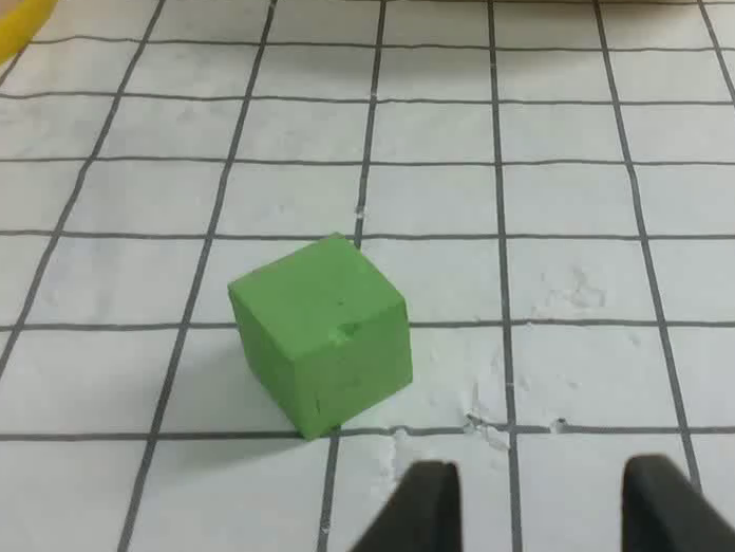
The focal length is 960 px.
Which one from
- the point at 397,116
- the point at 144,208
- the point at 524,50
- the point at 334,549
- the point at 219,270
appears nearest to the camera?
the point at 334,549

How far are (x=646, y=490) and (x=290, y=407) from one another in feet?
0.556

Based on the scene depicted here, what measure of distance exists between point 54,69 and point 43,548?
9.04 inches

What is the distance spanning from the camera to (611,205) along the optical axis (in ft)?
1.089

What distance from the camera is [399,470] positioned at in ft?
0.849

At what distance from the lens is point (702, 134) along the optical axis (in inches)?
14.18

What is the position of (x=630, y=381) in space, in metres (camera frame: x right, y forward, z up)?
(0.077, 0.274, -0.031)

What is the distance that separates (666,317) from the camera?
291mm

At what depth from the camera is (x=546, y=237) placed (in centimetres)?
32.2

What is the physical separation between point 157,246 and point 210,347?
5.2cm

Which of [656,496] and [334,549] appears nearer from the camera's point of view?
[656,496]

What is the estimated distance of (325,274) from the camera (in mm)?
261

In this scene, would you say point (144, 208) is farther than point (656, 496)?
Yes

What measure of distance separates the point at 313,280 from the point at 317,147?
0.120 meters

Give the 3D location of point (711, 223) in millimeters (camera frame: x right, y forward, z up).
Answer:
(119, 322, 18)

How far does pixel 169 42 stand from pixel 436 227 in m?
0.168

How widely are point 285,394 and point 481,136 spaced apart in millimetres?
151

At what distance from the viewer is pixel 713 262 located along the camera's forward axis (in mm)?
307

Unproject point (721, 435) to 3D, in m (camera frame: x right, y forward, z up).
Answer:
(0.099, 0.258, -0.045)

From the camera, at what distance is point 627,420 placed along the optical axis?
0.867 ft

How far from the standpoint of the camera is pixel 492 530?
0.797 feet

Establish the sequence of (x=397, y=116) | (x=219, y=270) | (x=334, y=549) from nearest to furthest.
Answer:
1. (x=334, y=549)
2. (x=219, y=270)
3. (x=397, y=116)

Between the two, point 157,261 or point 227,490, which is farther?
point 157,261
